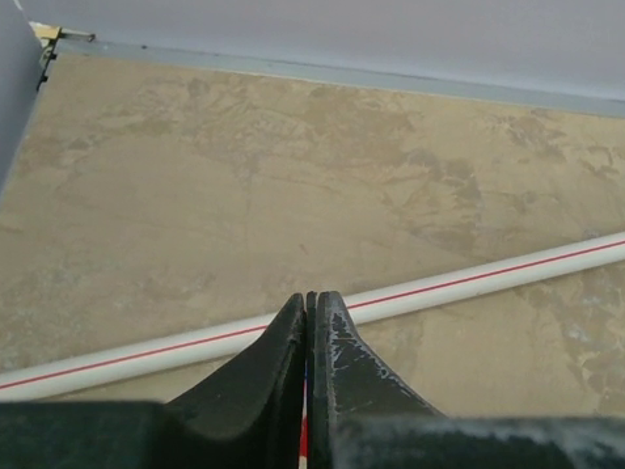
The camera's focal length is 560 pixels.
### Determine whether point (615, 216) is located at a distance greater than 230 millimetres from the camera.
Yes

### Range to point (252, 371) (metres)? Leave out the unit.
0.09

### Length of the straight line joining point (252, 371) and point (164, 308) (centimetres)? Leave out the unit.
42

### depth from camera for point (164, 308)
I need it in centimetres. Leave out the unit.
49

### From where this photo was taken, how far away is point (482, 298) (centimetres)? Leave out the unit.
50

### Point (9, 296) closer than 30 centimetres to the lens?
No

